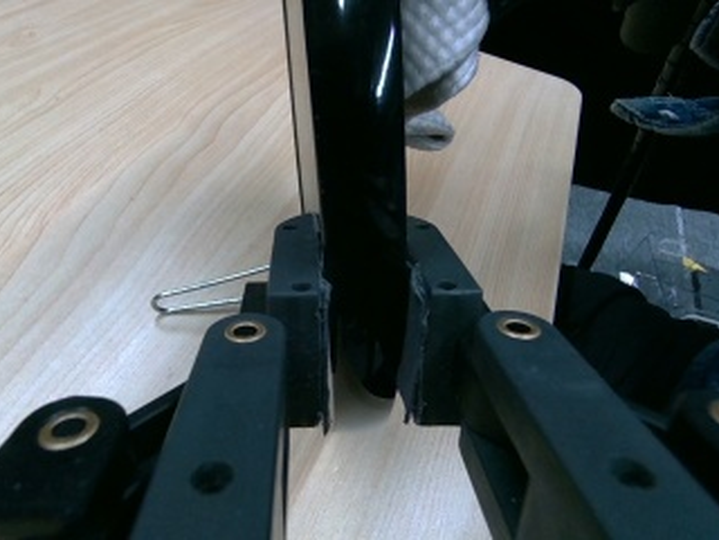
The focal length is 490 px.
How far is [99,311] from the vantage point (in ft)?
0.69

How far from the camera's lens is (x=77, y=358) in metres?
0.20

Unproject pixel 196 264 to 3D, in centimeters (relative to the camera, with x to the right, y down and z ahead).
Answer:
(-8.2, -0.3, 24.0)

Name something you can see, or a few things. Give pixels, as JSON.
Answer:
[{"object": "small wire clip", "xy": [207, 295]}]

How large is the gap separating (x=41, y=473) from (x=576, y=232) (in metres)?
1.41

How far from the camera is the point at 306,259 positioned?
0.10m

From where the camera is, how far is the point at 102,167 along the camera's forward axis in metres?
0.27

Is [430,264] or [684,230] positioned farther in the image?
[684,230]

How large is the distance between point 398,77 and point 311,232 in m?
0.04

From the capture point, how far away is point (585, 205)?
4.606 ft

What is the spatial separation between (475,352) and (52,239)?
232 millimetres

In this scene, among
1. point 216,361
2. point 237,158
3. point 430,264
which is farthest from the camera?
point 237,158

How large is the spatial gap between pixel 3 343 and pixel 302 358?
6.94 inches

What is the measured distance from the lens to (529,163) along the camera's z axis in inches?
14.12

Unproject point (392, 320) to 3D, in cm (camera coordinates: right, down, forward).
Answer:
(0.6, 1.0, 9.5)

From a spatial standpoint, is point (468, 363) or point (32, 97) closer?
point (468, 363)

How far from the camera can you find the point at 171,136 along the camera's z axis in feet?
0.99

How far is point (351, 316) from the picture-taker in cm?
9.4
